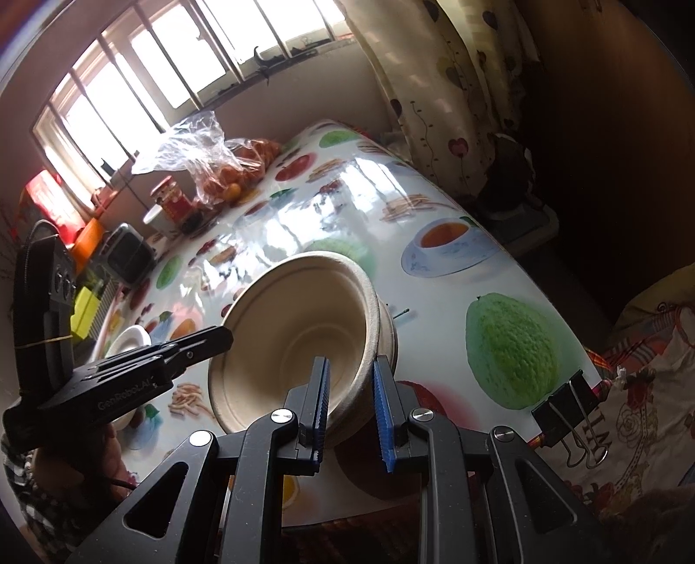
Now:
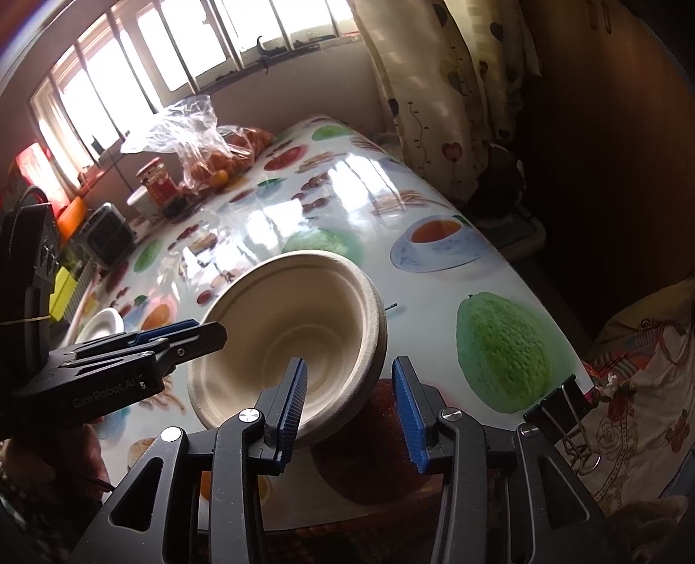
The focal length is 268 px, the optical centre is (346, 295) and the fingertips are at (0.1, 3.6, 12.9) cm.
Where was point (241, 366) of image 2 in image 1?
[261, 370]
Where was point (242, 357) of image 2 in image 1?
[261, 361]
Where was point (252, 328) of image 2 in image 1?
[270, 332]
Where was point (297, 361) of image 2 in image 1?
[322, 360]
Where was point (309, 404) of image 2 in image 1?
[330, 404]
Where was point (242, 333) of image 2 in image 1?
[259, 338]
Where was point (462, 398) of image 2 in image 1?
[471, 397]
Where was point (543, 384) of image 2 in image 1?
[550, 380]
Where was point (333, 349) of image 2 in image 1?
[347, 348]
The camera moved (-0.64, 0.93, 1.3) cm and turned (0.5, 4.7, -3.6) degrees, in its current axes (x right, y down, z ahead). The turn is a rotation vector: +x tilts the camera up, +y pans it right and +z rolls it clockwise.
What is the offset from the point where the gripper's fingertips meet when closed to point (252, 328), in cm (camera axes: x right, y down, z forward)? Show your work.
In image 1: (270, 332)
Lens distortion: small
Corrected for the turn = (270, 332) rotated by (-0.5, -4.7, 3.6) degrees = (243, 330)
Disparity in x = 243 - 252 = -9 px, too small to triangulate
Estimated depth: about 19.1 cm
Right of the camera: about -7.1 cm
Down from the camera: about 2.5 cm
Offset = (right, down, depth) - fingertips = (-7.1, 2.5, 19.1) - (0.1, 3.6, 12.9) = (-7.2, -1.1, 6.2) cm
Between the fingers? no
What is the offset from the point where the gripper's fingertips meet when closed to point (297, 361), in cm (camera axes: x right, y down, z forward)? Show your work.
In image 1: (322, 360)
Lens distortion: too large to triangulate
Estimated depth: about 11.2 cm
Right of the camera: about -2.1 cm
Down from the camera: about 2.9 cm
Offset = (right, down, depth) - fingertips = (-2.1, 2.9, 11.2) - (0.1, 3.6, 12.9) = (-2.2, -0.7, -1.7) cm
Between the fingers? maybe
